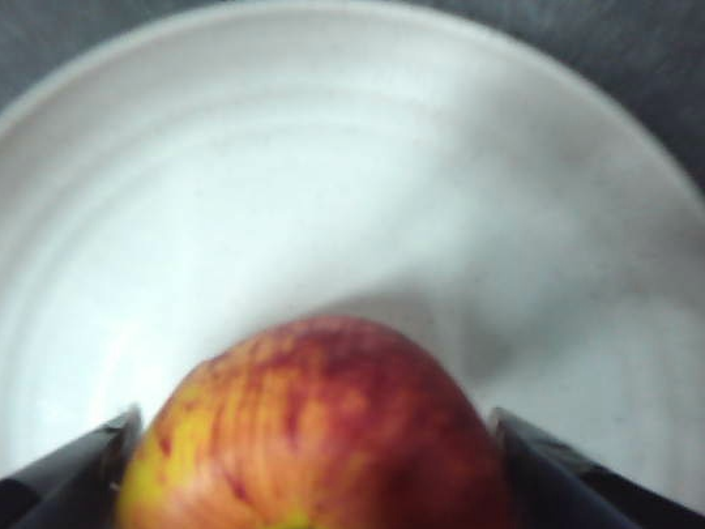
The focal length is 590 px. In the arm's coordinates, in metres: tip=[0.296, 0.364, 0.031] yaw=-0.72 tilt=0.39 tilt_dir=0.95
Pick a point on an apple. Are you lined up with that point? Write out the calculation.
Apple: at (321, 472)
Spot straight below the gripper: (317, 425)
Gap right in the picture ≈ 0.002 m
Gap up in the picture ≈ 0.003 m
Picture right, in the arm's axes = (cos(yaw), sin(yaw)) = (cos(-0.72), sin(-0.72)) = (0.752, -0.659)
Picture up, in the arm's axes = (-sin(yaw), cos(yaw)) = (0.659, 0.752)
Move = gap right × picture right + gap up × picture up = 0.002 × (0.752, -0.659) + 0.003 × (0.659, 0.752) = (0.003, 0.001) m
Goal = tip + move = (0.296, 0.364) + (0.003, 0.001) = (0.299, 0.365) m
Length of the move = √(0.003² + 0.001²) = 0.003 m
Lined up (within 0.02 m)? 0.003 < 0.02, so yes
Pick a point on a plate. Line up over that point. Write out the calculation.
Plate: at (86, 197)
Spot straight below the gripper: (317, 425)
Gap right in the picture ≈ -0.053 m
Gap up in the picture ≈ 0.052 m
Picture right, in the arm's axes = (cos(yaw), sin(yaw)) = (cos(-0.72), sin(-0.72)) = (0.752, -0.659)
Picture up, in the arm's axes = (-sin(yaw), cos(yaw)) = (0.659, 0.752)
Move = gap right × picture right + gap up × picture up = -0.053 × (0.752, -0.659) + 0.052 × (0.659, 0.752) = (-0.006, 0.074) m
Goal = tip + move = (0.296, 0.364) + (-0.006, 0.074) = (0.290, 0.438) m
Length of the move = √((-0.006)² + 0.074²) = 0.074 m
Lined up before the move (within 0.02 m)? 0.074 ≥ 0.02, so no
